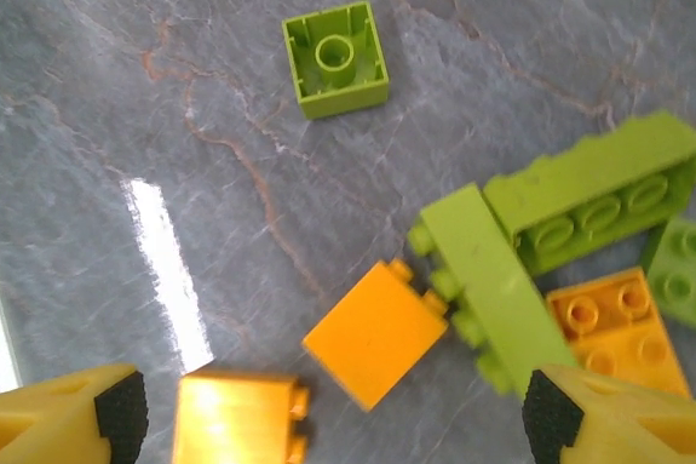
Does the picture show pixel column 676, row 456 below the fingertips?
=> yes
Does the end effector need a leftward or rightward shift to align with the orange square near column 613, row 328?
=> right
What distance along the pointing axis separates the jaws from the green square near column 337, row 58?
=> 4in
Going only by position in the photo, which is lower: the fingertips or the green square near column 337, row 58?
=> the fingertips
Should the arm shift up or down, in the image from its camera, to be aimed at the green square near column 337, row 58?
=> up
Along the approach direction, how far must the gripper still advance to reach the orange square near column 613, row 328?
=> 2in
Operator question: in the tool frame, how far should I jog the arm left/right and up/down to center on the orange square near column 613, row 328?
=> 3in to the right, then 1in down
